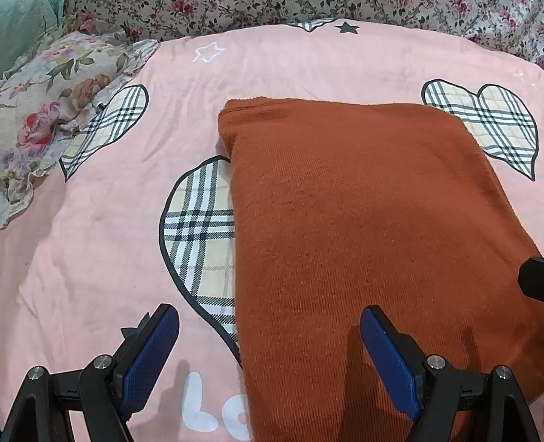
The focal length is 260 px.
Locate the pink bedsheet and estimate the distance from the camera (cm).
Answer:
[103, 247], 21.9 cm

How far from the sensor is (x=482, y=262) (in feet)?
0.438

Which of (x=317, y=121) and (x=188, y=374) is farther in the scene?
(x=317, y=121)

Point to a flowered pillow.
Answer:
[38,118]

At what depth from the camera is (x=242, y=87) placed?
0.323 meters

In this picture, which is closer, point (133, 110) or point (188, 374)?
point (188, 374)

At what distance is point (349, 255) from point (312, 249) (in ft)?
0.073

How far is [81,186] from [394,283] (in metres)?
0.360

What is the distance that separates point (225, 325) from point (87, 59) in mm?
529

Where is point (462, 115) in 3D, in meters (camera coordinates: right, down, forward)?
(0.251, -0.143, 0.260)

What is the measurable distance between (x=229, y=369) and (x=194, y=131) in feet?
0.837

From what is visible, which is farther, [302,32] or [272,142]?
[302,32]

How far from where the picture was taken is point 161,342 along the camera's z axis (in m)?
0.089

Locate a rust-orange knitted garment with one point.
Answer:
(369, 247)

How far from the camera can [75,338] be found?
0.167 meters

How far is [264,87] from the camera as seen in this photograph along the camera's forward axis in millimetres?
317

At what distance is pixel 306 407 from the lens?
4.32 inches

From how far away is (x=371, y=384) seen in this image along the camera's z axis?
4.33 inches

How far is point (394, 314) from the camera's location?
0.129 meters

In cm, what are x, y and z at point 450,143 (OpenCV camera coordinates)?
(15.9, -7.1, 18.8)
